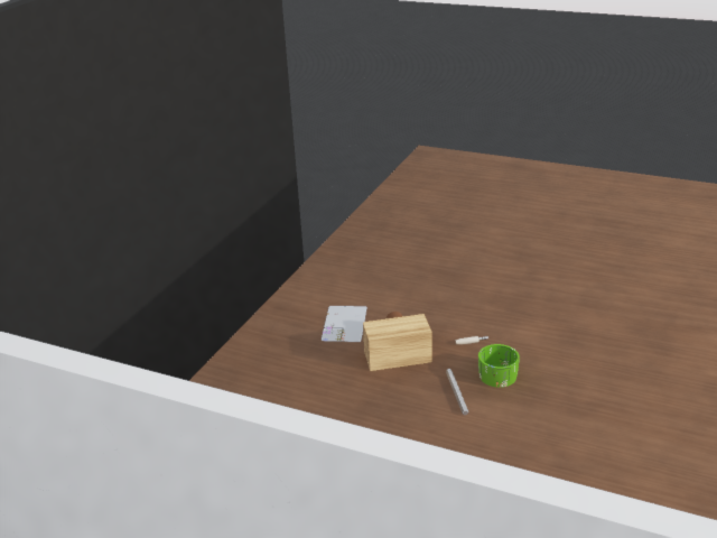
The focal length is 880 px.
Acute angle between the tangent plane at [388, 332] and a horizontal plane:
2°
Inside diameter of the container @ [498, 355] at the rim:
0.05 m
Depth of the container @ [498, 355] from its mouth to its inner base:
0.03 m
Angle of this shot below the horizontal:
30°
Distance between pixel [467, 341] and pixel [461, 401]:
0.13 m
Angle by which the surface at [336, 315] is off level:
0°
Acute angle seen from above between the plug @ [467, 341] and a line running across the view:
11°
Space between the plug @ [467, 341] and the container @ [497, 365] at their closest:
0.05 m
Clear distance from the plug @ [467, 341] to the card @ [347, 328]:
0.13 m
